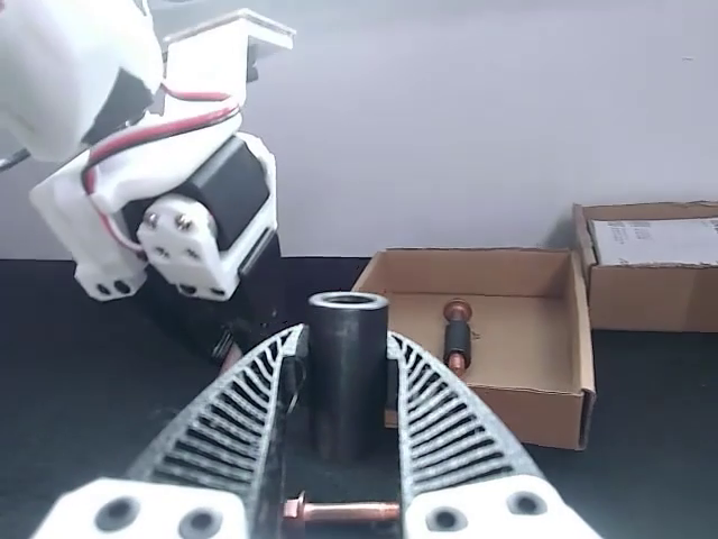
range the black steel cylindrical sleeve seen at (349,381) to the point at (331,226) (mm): 416
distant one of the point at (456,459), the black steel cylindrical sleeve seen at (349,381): black steel cylindrical sleeve seen at (349,381)
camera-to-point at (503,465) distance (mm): 87
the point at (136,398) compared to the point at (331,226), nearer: point at (136,398)
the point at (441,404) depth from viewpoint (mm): 103
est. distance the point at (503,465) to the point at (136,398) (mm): 365
